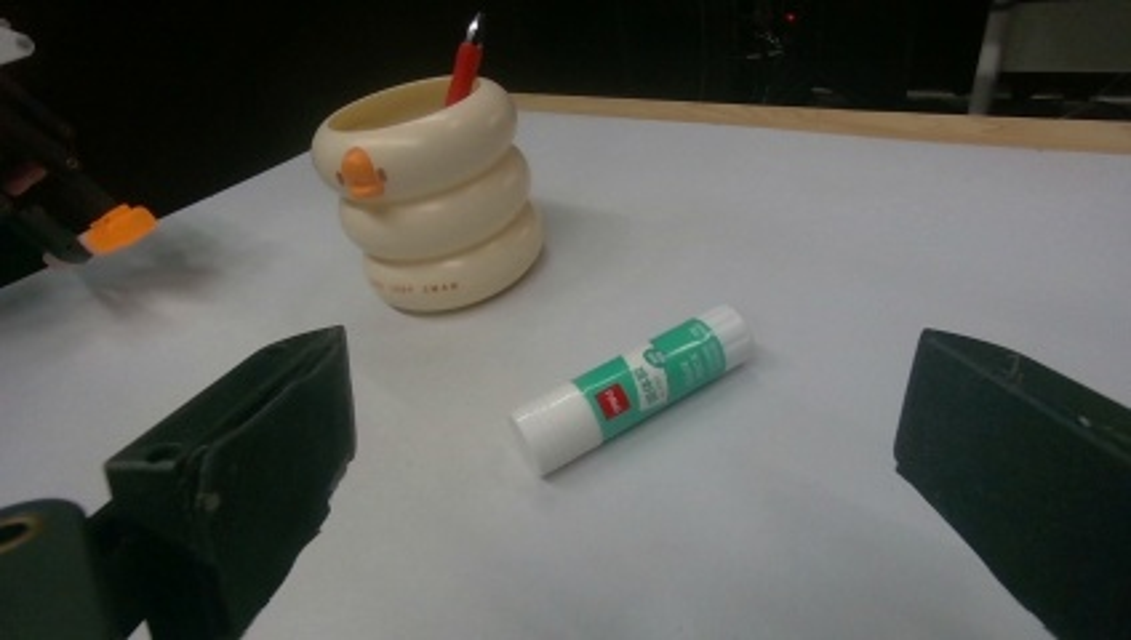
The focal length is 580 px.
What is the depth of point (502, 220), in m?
0.290
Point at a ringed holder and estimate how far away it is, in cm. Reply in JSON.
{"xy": [436, 212], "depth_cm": 27.0}
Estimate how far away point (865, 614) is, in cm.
15.3
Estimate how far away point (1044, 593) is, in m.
0.067
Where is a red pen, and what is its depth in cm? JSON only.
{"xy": [462, 68], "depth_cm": 29.4}
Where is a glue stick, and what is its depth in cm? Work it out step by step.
Position in the image: (630, 388)
Edges: (524, 447), (745, 323)
Size in the image = sqrt((745 - 524)^2 + (447 - 323)^2) = 253 px
Physical size: about 9.7 cm
Depth = focal length * physical size / size in the image = 580 * 9.7 / 253 = 22.2 cm
